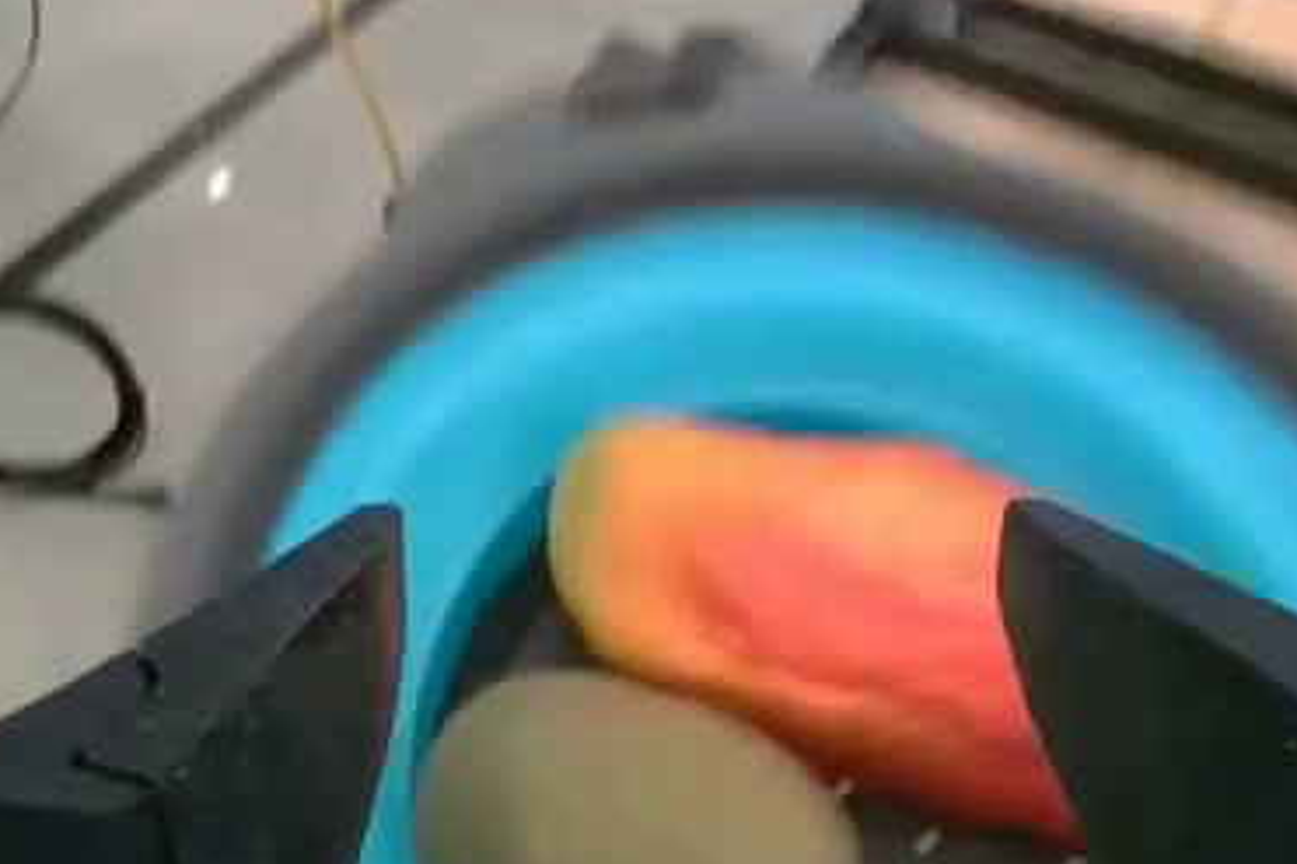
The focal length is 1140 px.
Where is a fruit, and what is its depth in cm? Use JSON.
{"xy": [774, 561], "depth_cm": 18.3}
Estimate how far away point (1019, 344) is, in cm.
21.1
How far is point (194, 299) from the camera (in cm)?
162.7
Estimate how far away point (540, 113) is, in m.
0.214
